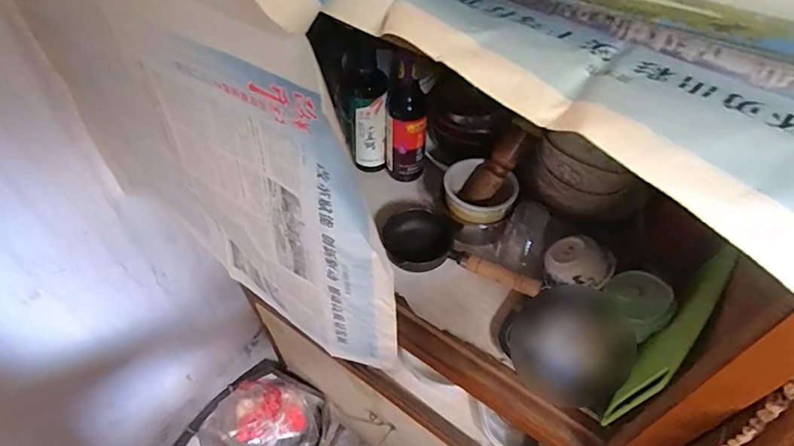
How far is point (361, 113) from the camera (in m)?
0.77
